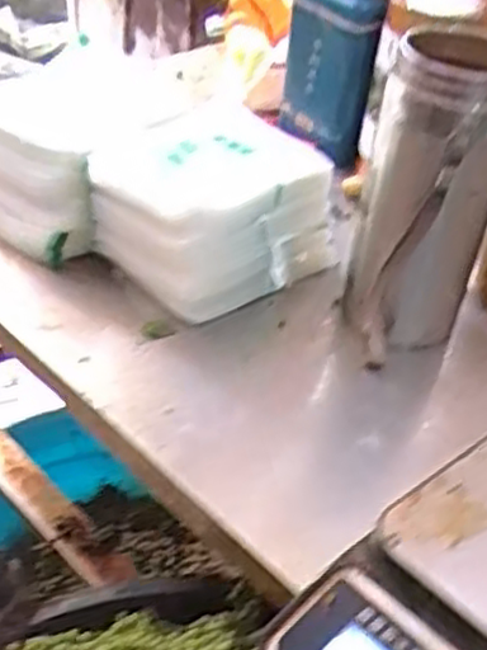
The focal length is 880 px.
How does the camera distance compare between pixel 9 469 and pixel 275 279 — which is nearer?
pixel 275 279

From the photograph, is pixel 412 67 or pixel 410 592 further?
pixel 412 67

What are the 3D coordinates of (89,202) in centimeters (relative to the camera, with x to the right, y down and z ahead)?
(-10.5, -8.1, 61.1)

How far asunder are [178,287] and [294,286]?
0.333 feet

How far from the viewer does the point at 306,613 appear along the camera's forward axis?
0.39 m

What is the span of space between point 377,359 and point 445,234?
9.0 cm

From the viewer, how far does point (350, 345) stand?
2.059 feet

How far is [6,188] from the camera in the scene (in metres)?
0.67

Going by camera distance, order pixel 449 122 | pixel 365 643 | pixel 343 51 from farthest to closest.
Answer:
1. pixel 343 51
2. pixel 449 122
3. pixel 365 643

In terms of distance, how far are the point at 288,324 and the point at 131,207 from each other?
0.443 ft

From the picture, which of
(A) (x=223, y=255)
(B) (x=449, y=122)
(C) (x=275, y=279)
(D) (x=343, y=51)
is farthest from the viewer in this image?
(D) (x=343, y=51)

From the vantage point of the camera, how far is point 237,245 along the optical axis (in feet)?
1.93

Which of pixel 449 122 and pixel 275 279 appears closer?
pixel 449 122

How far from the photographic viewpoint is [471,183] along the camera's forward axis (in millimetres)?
548

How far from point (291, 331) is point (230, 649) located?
252 mm

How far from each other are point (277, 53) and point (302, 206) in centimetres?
28.9

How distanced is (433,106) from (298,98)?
0.30 m

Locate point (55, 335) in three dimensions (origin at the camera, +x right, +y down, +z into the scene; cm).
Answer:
(-12.4, 0.8, 57.9)

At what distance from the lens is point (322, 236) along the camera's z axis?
664 millimetres

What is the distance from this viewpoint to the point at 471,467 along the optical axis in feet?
1.44

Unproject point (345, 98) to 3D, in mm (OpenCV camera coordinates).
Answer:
(87, -191, 796)

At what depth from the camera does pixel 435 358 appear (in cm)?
61.9

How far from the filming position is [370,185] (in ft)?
1.92
